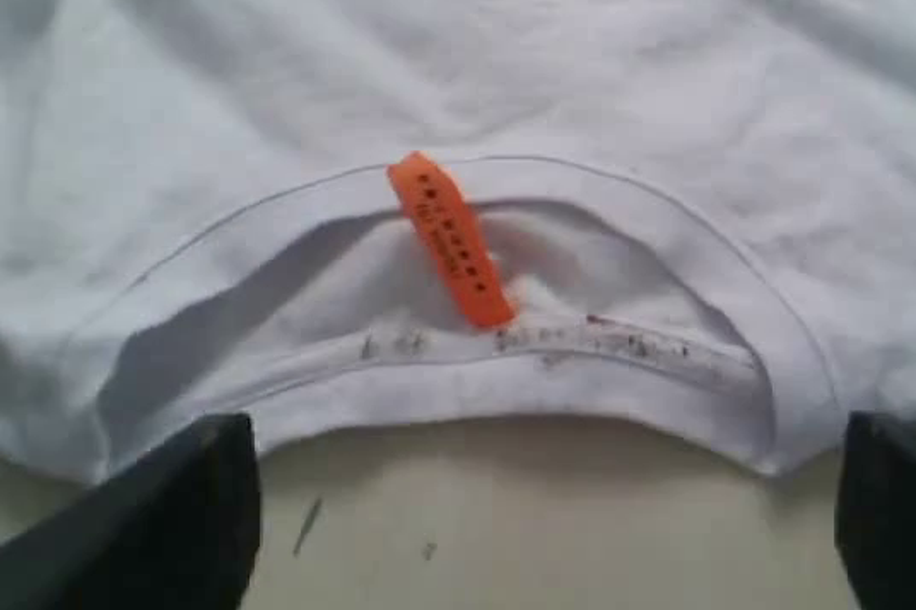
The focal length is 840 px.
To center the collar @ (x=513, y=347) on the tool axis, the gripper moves 10 mm to the left and 33 mm down.
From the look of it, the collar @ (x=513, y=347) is 228 mm from the camera.
